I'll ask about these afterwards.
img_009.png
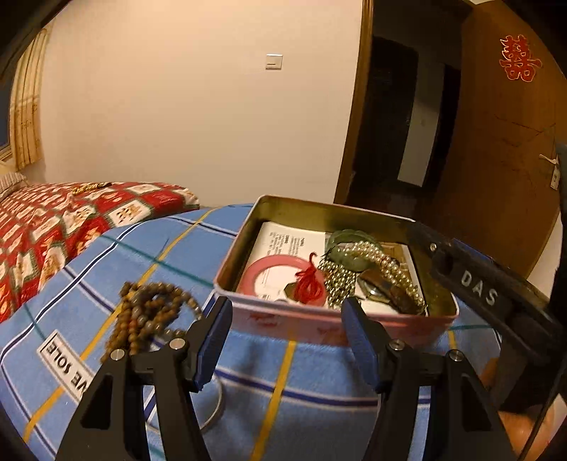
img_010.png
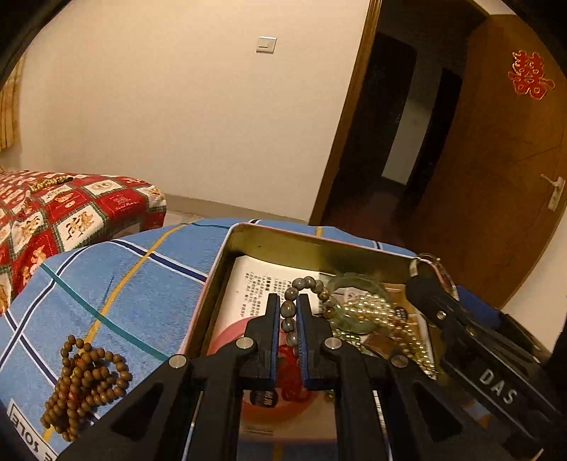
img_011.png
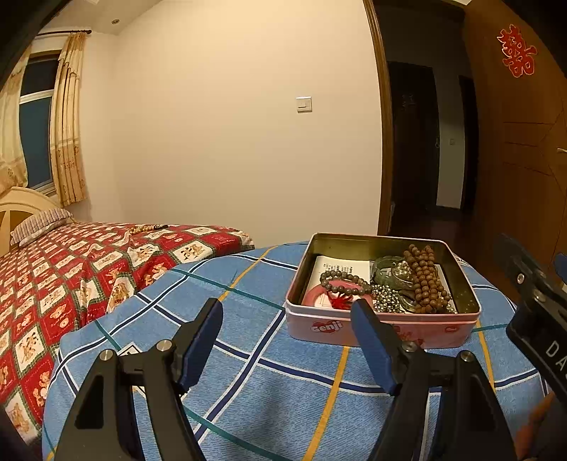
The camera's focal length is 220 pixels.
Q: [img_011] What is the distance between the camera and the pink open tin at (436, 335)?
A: 15.4 cm
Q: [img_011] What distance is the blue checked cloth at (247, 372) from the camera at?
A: 16.8 cm
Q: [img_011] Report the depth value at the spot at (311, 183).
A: 124.3 cm
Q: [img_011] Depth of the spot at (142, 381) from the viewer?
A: 5.8 cm
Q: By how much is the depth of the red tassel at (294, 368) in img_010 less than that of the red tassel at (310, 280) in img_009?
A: 7.2 cm
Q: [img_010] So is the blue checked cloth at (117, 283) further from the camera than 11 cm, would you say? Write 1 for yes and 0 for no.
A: 1
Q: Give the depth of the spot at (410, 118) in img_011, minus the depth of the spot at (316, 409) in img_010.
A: 192.4 cm
